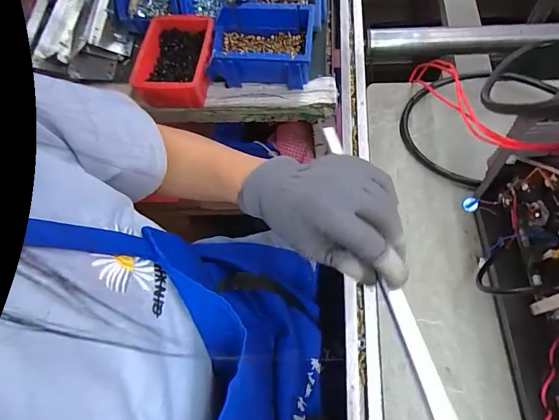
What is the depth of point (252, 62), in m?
0.55
